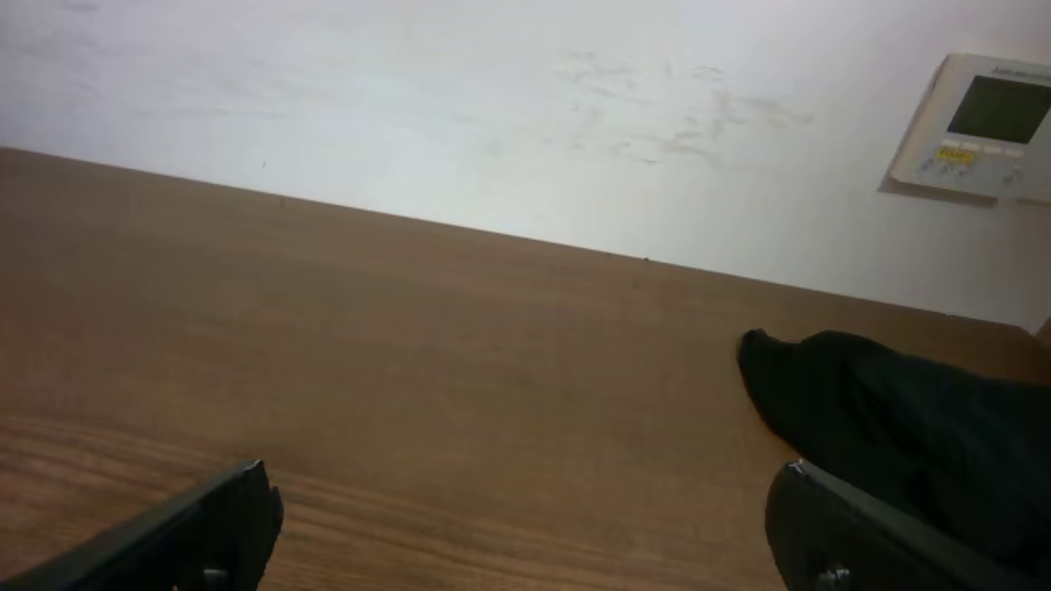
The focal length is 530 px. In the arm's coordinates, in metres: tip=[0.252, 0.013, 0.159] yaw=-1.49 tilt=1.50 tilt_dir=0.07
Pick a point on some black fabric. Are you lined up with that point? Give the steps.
Black fabric: pixel (928, 432)
Spot straight below the gripper: below the image
Error right in the image ≈ 0.320 m
Error up in the image ≈ 0.221 m
Image right, in the arm's axes = (cos(yaw), sin(yaw)) = (cos(-1.49), sin(-1.49)) = (0.081, -0.997)
Image up, in the arm's axes = (-sin(yaw), cos(yaw)) = (0.997, 0.081)
Move = error right * image right + error up * image up = 0.320 * (0.081, -0.997) + 0.221 * (0.997, 0.081) = (0.246, -0.301) m
Target = tip + move = (0.252, 0.013) + (0.246, -0.301) = (0.498, -0.288) m
Length of the move = sqrt(0.246^2 + (-0.301)^2) = 0.389 m
Lined up (within 0.02 m)? 0.389 >= 0.02, so no
